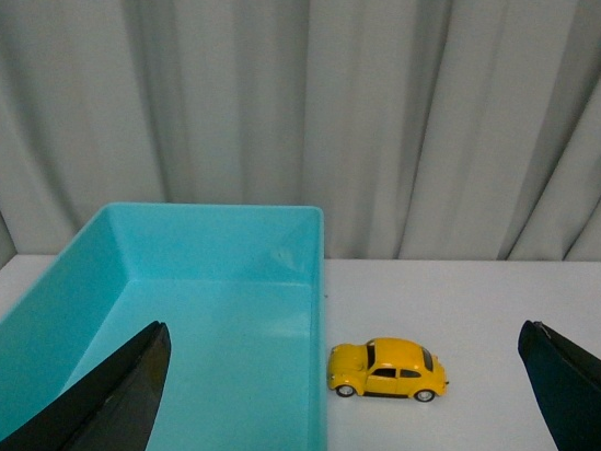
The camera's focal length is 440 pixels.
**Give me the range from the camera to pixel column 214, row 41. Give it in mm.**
424

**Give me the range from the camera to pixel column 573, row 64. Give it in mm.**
449

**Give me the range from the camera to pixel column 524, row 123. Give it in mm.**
461

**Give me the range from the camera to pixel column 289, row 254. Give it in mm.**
511

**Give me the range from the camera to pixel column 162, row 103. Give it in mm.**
474

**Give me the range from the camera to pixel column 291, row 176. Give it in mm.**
516

